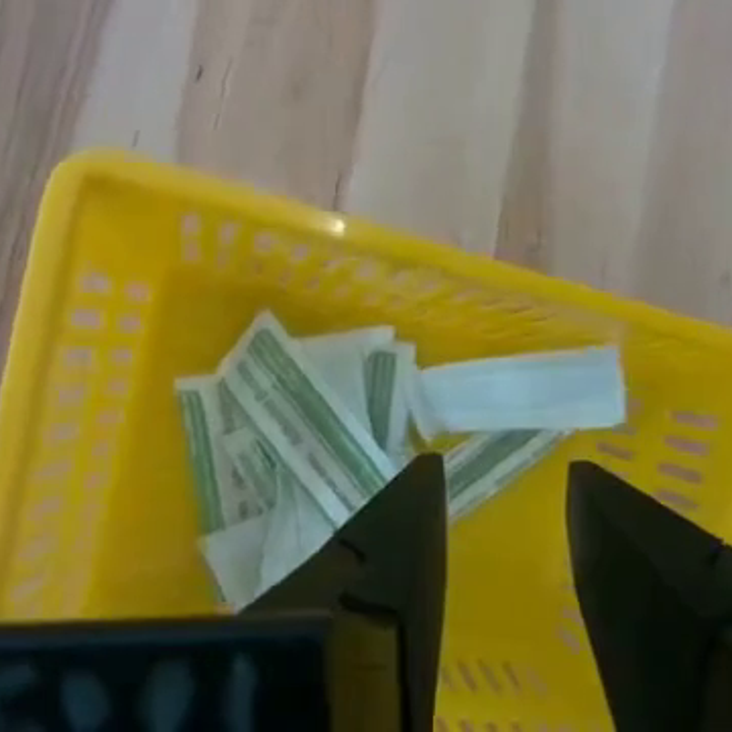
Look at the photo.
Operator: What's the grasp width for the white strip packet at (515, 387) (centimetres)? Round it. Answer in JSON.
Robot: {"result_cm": 2}
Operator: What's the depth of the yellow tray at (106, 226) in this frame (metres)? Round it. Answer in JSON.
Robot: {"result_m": 0.11}
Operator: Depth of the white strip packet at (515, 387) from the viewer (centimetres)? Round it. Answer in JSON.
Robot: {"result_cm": 16}
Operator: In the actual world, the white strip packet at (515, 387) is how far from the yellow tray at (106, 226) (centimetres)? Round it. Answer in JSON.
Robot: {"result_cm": 10}
